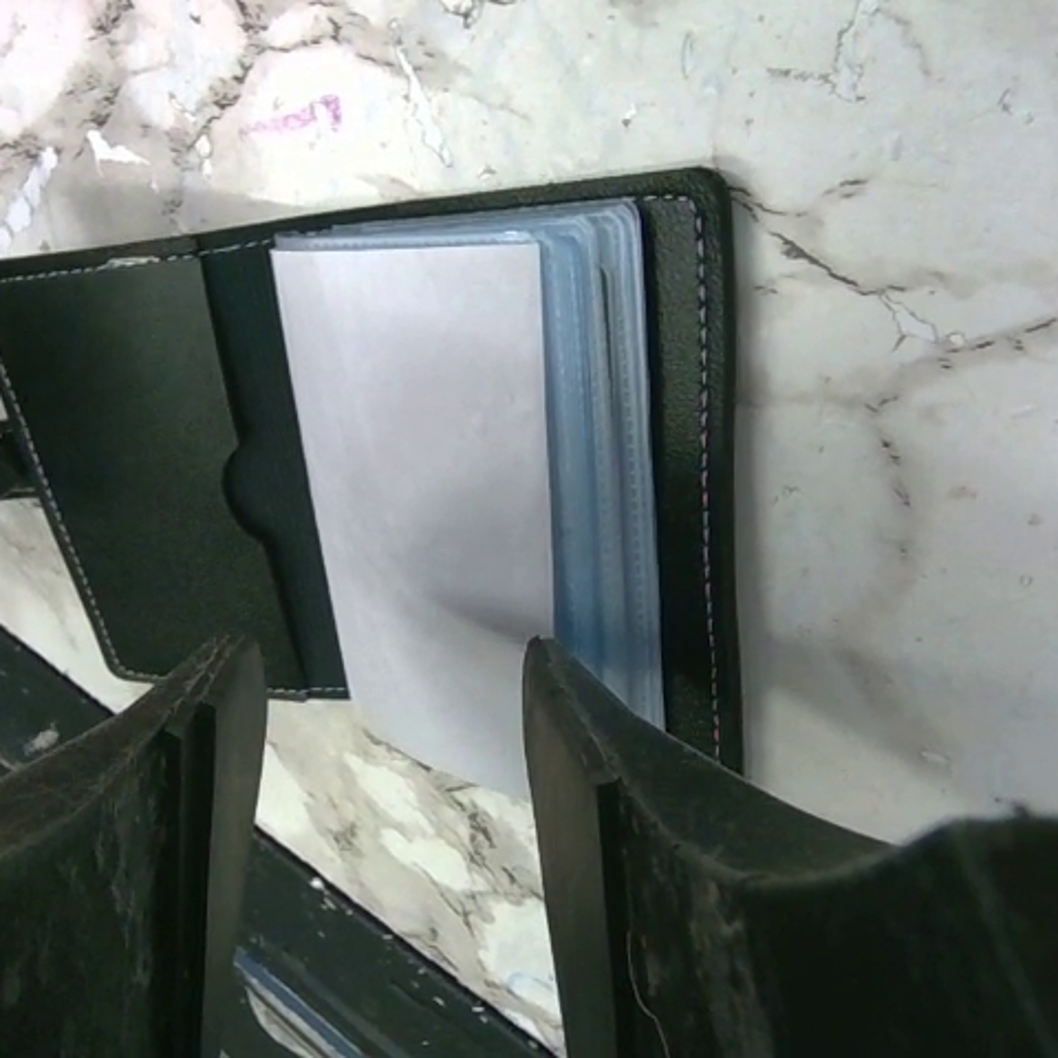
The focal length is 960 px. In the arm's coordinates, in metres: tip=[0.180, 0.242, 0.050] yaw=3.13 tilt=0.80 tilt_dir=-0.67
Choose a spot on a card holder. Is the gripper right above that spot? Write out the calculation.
Card holder: pixel (128, 331)
Where the gripper would land: (478, 601)
Error right in the picture ≈ -0.076 m
Error up in the picture ≈ 0.039 m
Picture right, in the arm's axes = (cos(yaw), sin(yaw)) = (cos(3.13), sin(3.13)) = (-1.000, 0.012)
Picture up, in the arm's axes = (-sin(yaw), cos(yaw)) = (-0.012, -1.000)
Move = error right × picture right + error up × picture up = -0.076 × (-1.000, 0.012) + 0.039 × (-0.012, -1.000) = (0.076, -0.040) m
New position = tip + move = (0.180, 0.242) + (0.076, -0.040) = (0.256, 0.202) m
Distance to move = √(0.076² + (-0.040)²) = 0.086 m
Lined up (within 0.02 m)? 0.086 ≥ 0.02, so no
